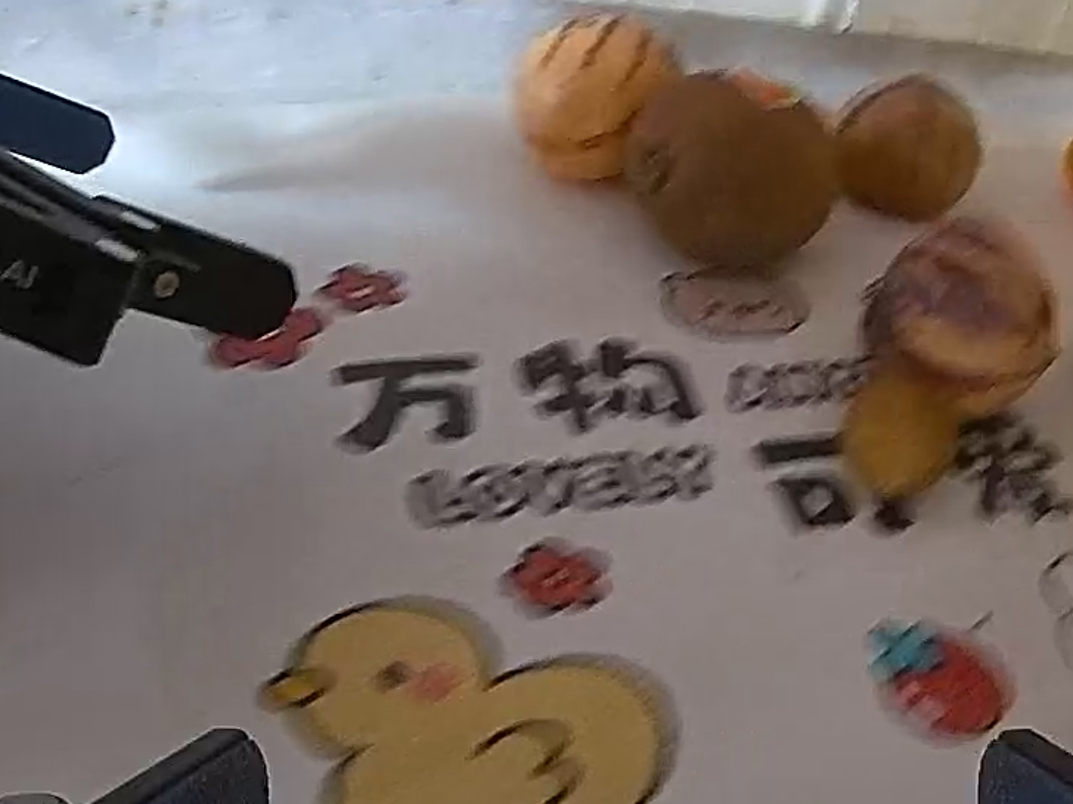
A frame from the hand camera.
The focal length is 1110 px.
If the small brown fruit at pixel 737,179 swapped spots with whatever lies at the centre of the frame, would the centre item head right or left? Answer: right
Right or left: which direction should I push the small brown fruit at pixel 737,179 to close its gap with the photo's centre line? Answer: left
